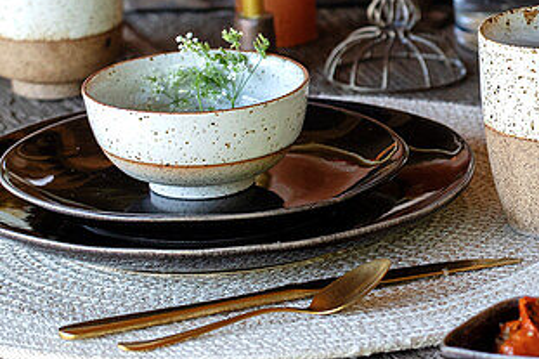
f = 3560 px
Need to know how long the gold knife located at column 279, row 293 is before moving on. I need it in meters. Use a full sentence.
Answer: The actual length of the gold knife located at column 279, row 293 is close to 0.24 meters.
